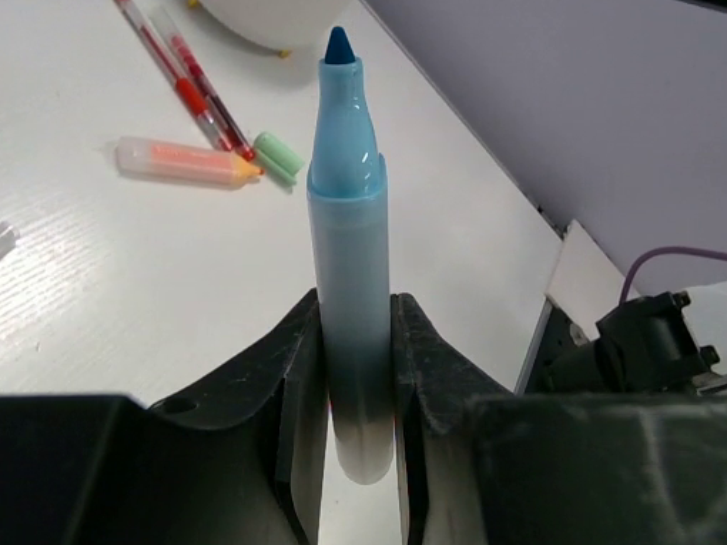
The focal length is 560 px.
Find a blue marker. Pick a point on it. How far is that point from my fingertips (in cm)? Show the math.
Where the fingertips would meet: at (361, 301), depth ~ 14.9 cm
Blue marker: at (345, 181), depth ~ 9.4 cm
Forward = object depth - fingertip depth = 9.4 - 14.9 = -5.5 cm
Right of the fingertips ~ 0.0 cm
Down from the fingertips ~ -2.6 cm
Total distance = sqrt(forward**2 + right**2 + down**2) = sqrt((-5.5)**2 + 0.0**2 + (-2.6)**2) = 6.1 cm
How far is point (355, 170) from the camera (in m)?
0.09
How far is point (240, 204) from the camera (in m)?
0.40
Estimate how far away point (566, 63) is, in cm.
67.3
